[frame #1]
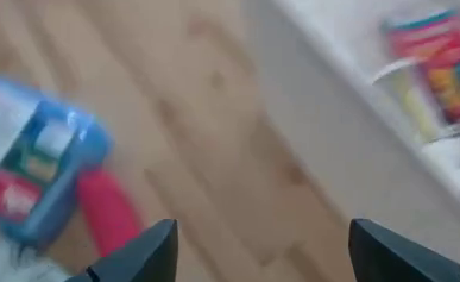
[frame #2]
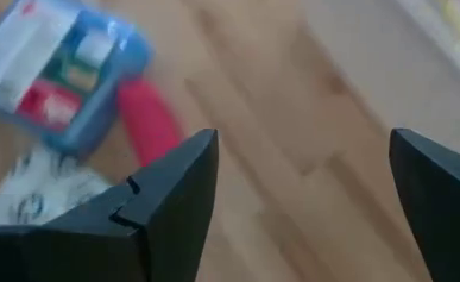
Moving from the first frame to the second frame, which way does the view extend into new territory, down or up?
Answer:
down
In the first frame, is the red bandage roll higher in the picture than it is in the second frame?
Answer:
no
